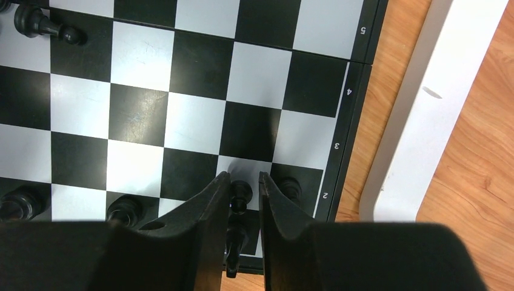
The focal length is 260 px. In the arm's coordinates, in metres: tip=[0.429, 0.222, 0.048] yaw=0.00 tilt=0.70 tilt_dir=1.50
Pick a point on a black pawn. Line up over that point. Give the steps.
Black pawn: pixel (241, 189)
Where the gripper would land: (244, 175)
Offset right in the picture ~ -0.002 m
Offset up in the picture ~ -0.007 m
Picture right, in the arm's axes = (cos(yaw), sin(yaw)) = (cos(0.00), sin(0.00)) = (1.000, 0.000)
Picture up, in the arm's axes = (-sin(yaw), cos(yaw)) = (0.000, 1.000)
Move = offset right * picture right + offset up * picture up = -0.002 * (1.000, 0.000) + (-0.007) * (0.000, 1.000) = (-0.002, -0.007) m
Goal = tip + move = (0.429, 0.222) + (-0.002, -0.007) = (0.427, 0.215) m
Length of the move = sqrt((-0.002)**2 + (-0.007)**2) = 0.007 m
Lined up already (within 0.02 m)? 0.007 < 0.02, so yes
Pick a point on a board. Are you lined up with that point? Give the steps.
Board: pixel (206, 87)
Where the gripper would land: (244, 175)
Offset right in the picture ~ -0.021 m
Offset up in the picture ~ 0.051 m
Picture right, in the arm's axes = (cos(yaw), sin(yaw)) = (cos(0.00), sin(0.00)) = (1.000, 0.000)
Picture up, in the arm's axes = (-sin(yaw), cos(yaw)) = (0.000, 1.000)
Move = offset right * picture right + offset up * picture up = -0.021 * (1.000, 0.000) + 0.051 * (0.000, 1.000) = (-0.021, 0.051) m
Goal = tip + move = (0.429, 0.222) + (-0.021, 0.051) = (0.408, 0.273) m
Length of the move = sqrt((-0.021)**2 + 0.051**2) = 0.055 m
Lined up (within 0.02 m)? 0.055 >= 0.02, so no
